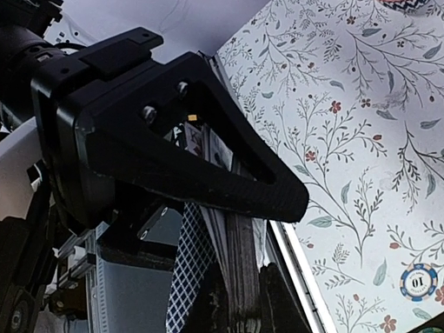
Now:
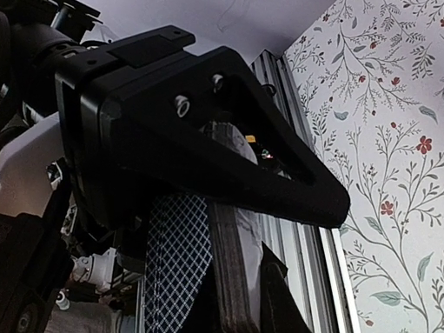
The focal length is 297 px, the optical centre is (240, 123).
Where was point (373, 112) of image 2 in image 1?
[293, 89]
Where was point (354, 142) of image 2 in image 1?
[279, 113]
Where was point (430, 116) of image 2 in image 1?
[338, 86]
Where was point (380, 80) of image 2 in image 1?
[298, 66]
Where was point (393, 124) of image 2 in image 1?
[310, 96]
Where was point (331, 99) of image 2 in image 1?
[259, 84]
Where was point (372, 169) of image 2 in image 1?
[295, 130]
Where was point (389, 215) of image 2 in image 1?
[313, 160]
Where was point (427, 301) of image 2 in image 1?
[353, 217]
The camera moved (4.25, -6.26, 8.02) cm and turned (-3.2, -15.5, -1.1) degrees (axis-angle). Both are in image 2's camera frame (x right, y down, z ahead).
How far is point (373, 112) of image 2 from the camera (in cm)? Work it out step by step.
Match in image 1: (293, 89)
Lens distortion: too large to triangulate
Estimated depth ≈ 34.6 cm
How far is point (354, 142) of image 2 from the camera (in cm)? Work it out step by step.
Match in image 1: (279, 113)
Lens distortion: too large to triangulate
Estimated depth ≈ 35.3 cm
